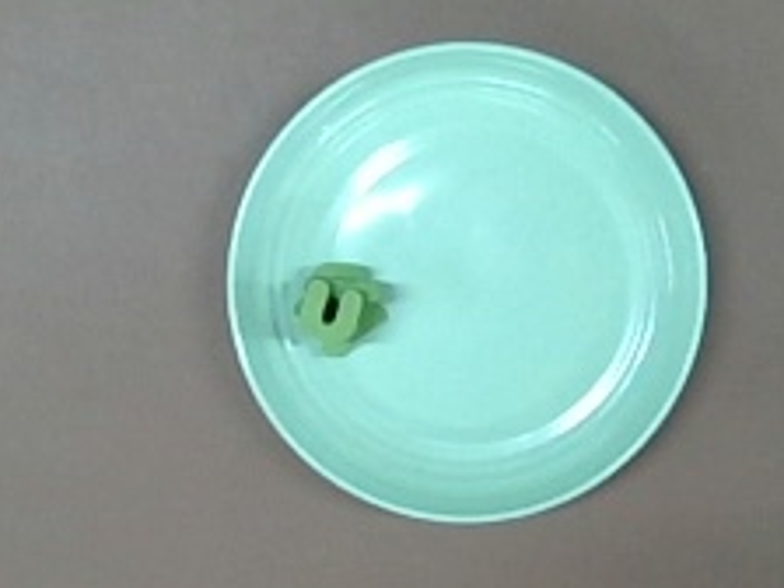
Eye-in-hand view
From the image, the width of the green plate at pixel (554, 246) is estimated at 0.201 meters.
